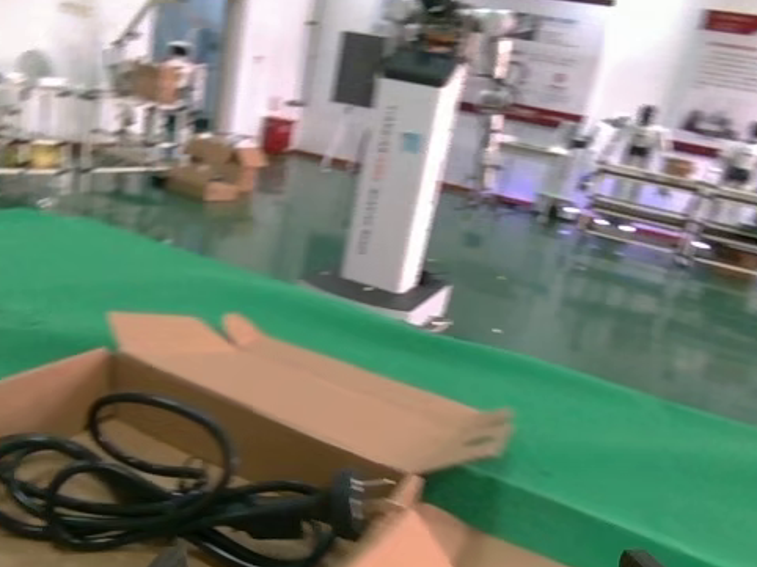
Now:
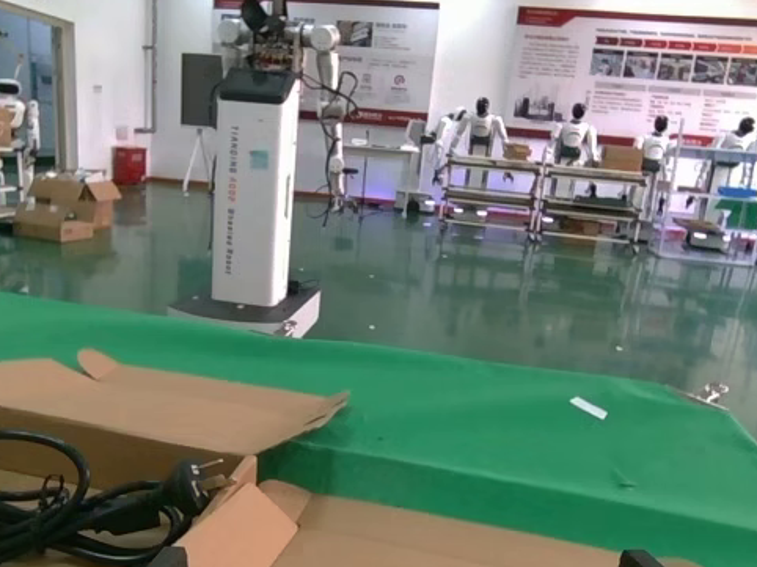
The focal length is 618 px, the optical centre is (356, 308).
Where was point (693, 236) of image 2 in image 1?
out of view
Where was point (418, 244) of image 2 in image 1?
[551, 251]
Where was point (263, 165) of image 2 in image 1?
[413, 149]
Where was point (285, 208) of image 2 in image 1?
[431, 195]
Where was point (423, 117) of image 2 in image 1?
[578, 119]
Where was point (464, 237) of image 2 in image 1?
[603, 251]
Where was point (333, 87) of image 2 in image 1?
[497, 76]
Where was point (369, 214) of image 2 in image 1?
[505, 213]
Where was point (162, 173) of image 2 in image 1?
[306, 147]
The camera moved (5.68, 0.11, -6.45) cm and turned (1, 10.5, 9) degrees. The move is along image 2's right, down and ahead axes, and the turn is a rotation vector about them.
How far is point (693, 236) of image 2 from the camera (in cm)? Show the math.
In image 1: out of view, so can't triangulate
Depth by eye ≈ 590.3 cm
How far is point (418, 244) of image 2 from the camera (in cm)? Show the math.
In image 1: (551, 251)
Lens distortion: small
With the camera's turn undone = (551, 251) rotated by (-1, -10.5, -9) degrees = (422, 244)
Shift in x = 422 − 418 = 4 px, too small to triangulate
Depth by eye ≈ 542.0 cm
